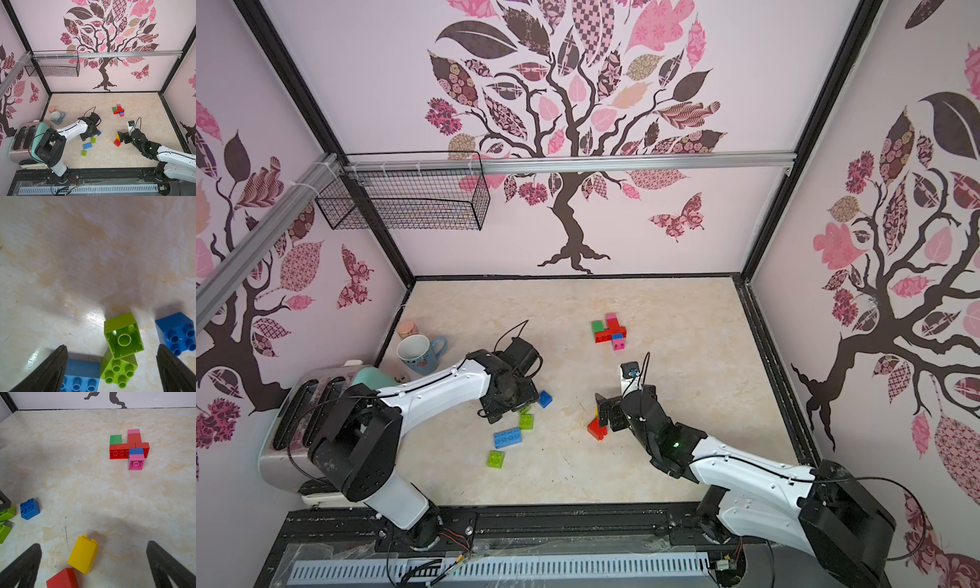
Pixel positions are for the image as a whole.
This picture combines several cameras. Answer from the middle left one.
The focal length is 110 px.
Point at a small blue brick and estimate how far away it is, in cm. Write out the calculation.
Pixel: (176, 333)
Edges: (164, 339), (194, 328)
Span in the image = sqrt((194 - 164)**2 + (339 - 328)**2) = 32 px
Physical span ~ 3.0 cm
Depth = focal length * physical span / span in the image = 110 * 3.0 / 32 = 10.3 cm
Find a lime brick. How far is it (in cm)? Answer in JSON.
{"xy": [123, 337], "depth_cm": 11.1}
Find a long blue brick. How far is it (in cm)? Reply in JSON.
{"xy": [81, 377], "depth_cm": 11.9}
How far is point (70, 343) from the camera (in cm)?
12.9
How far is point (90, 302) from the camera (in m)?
0.12
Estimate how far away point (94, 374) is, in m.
0.12
